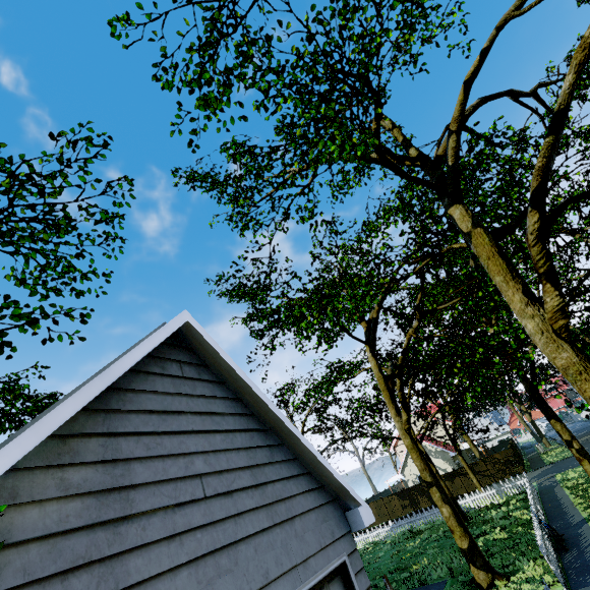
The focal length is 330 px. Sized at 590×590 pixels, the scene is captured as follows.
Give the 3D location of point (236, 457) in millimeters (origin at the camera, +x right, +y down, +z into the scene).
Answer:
(-799, 2201, 4311)

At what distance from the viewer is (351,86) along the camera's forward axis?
6453 mm

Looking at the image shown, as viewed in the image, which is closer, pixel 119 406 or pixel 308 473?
pixel 119 406

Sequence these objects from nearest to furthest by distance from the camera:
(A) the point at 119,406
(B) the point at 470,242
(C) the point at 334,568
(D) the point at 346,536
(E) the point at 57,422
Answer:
(E) the point at 57,422
(A) the point at 119,406
(C) the point at 334,568
(D) the point at 346,536
(B) the point at 470,242

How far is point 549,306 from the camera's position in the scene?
5.41m

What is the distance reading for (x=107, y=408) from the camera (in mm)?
3252

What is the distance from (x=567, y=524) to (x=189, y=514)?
656 inches

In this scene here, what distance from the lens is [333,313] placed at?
29.5 feet

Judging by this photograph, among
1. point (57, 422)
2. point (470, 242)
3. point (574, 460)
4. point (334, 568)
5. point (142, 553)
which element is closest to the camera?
point (57, 422)

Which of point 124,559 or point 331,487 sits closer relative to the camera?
point 124,559

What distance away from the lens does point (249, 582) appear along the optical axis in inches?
134

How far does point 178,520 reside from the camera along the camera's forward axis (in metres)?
3.18

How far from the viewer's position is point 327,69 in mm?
6353

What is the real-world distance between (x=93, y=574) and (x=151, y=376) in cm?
193

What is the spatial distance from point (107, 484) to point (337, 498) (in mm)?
4151

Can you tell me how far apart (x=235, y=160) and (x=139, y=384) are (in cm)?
454

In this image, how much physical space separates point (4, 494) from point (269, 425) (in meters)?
3.47

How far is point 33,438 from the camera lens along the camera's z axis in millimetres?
2353

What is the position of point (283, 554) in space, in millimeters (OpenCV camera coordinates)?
(-154, 3258, 3970)

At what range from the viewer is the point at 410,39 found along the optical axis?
19.2 ft

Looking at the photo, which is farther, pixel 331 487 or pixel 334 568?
pixel 331 487

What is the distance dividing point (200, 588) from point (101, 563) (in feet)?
3.38

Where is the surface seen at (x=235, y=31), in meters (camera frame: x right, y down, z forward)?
(-1.00, -4.37, 5.51)
